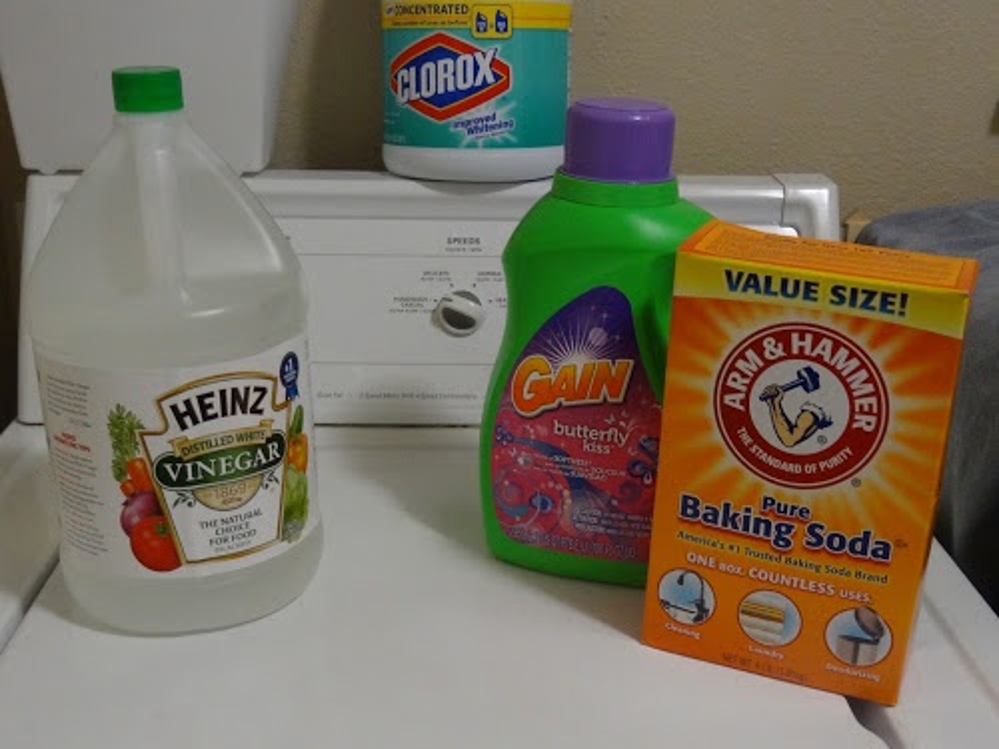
> Can the hand, opened 10 centimeters, get around the vinegar bottle label seen at 182,464? Write 1 for yes and 0 for no.
0
> I'd like the real length of the green bottle cap seen at 146,88, please. Measure in cm.
3.7
> Sanity check: how long is the green detergent bottle seen at 586,350 really? Measure in cm.
27.6
> what length is the plastic jug of vinegar
Measure in cm.
31.2
> From where this photo was taken, how far away is the vinegar bottle label seen at 182,464? Measure in cm.
85.8
